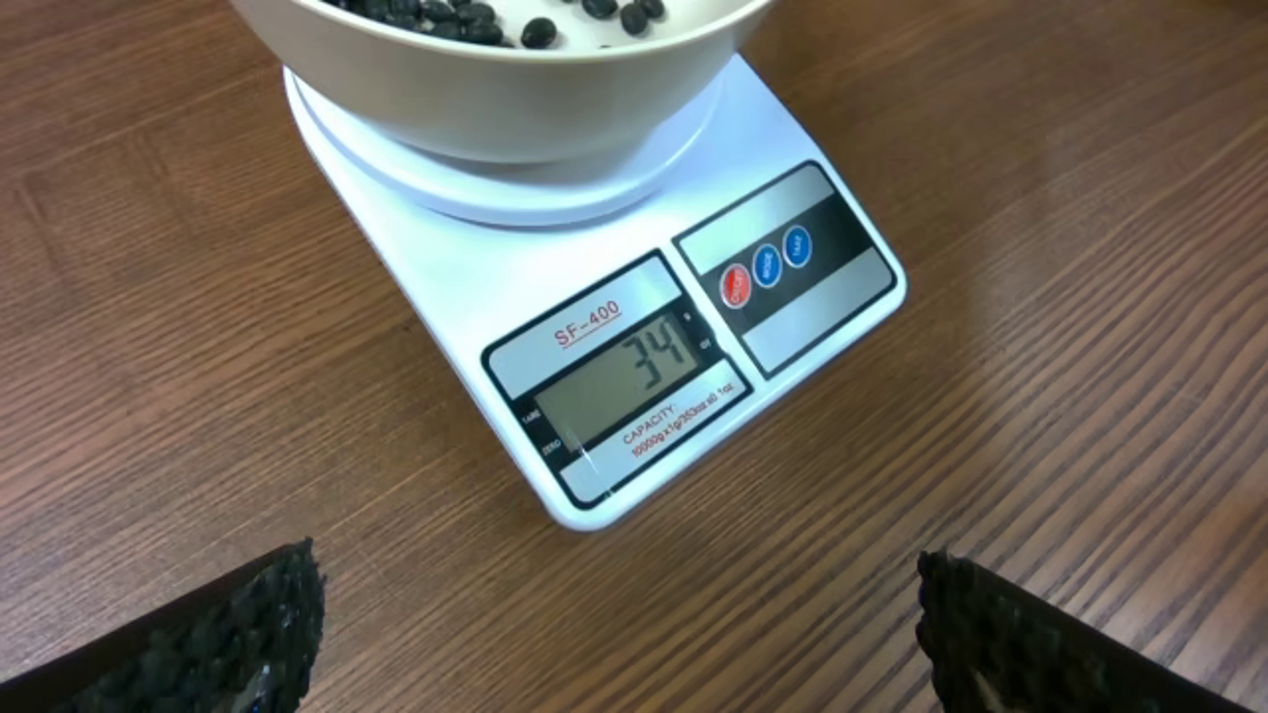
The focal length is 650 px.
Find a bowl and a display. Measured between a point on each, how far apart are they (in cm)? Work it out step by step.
Bowl: pixel (500, 105), depth ≈ 13.8 cm
Display: pixel (648, 359), depth ≈ 20.0 cm
Offset across the image ≈ 6.4 cm
Depth offset = 20.0 - 13.8 = 6.2 cm
Distance = √(offset across the image² + depth offset²) = √(6.4² + 6.2²) = 8.9 cm
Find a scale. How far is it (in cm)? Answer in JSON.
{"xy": [640, 280], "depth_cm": 20.5}
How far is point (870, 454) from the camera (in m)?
0.227
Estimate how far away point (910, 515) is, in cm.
22.3
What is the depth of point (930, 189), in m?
0.271
